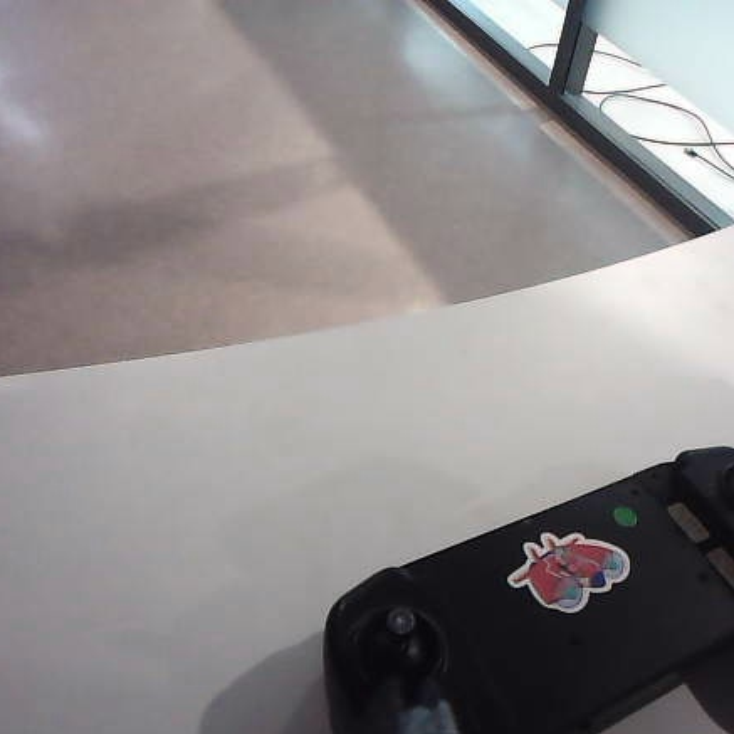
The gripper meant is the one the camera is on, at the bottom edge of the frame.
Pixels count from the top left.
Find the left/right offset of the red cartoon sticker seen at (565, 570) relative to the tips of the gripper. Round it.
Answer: 4 centimeters right
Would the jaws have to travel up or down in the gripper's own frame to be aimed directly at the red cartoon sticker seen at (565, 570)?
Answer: down
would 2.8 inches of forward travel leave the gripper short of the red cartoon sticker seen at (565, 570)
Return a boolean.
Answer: true
